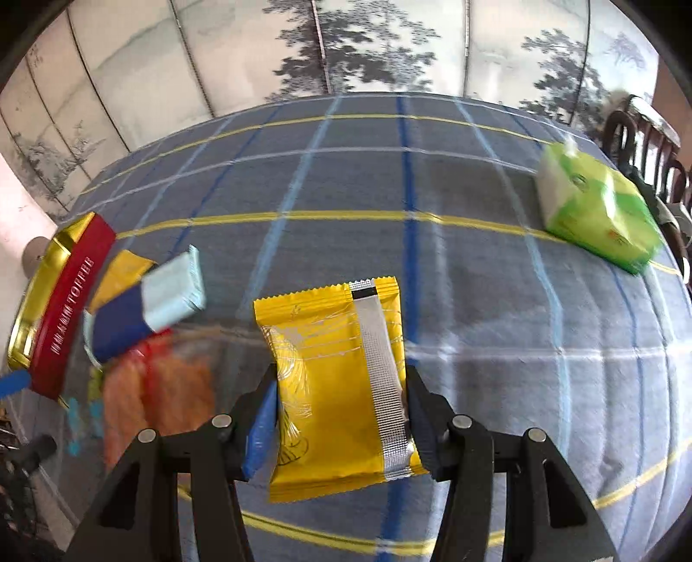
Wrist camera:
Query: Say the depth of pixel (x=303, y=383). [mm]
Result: 107
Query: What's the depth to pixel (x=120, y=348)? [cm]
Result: 14.3
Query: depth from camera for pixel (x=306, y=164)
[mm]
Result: 251
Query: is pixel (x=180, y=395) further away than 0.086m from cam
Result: Yep
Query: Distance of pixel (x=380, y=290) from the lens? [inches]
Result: 5.0
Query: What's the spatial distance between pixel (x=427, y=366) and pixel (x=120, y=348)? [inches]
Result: 8.2
